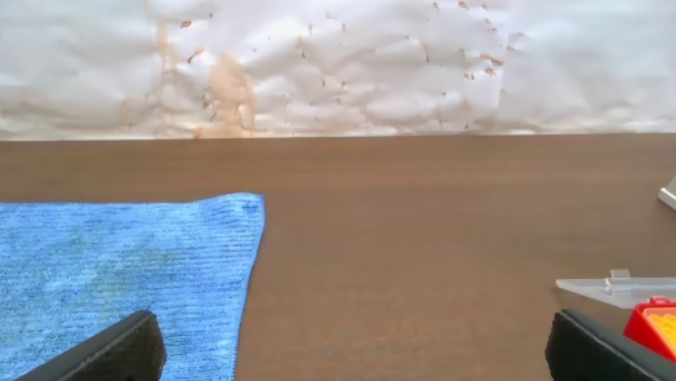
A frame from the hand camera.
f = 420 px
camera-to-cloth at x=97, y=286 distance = 13.8 inches
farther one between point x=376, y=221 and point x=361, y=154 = point x=361, y=154
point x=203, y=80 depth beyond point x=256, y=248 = 7.3 inches
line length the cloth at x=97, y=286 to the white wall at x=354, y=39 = 16.5 inches
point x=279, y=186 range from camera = 19.6 inches
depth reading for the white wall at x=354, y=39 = 22.1 inches
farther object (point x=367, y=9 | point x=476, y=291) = point x=367, y=9
